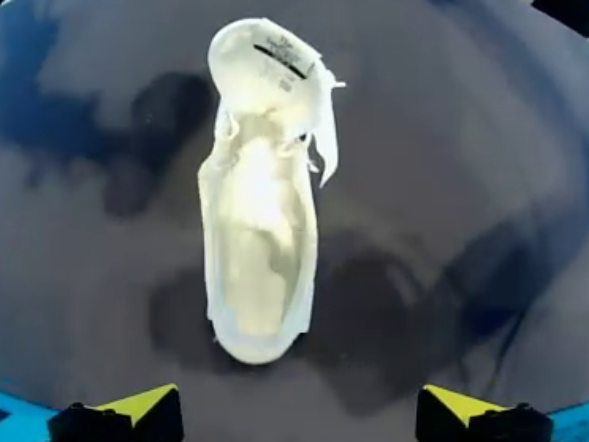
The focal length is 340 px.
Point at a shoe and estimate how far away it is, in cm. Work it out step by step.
Location: (258, 209)
Endpoints: (199, 186), (312, 195)
Size in pixels = √((312 - 199)² + (195 - 186)²) = 113 px
Real size ≈ 7.2 cm
Distance from the camera = focal length · real size / size in pixels = 340 · 7.2 / 113 = 21.7 cm
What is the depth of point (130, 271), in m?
0.297
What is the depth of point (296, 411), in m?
0.307
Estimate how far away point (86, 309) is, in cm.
29.4
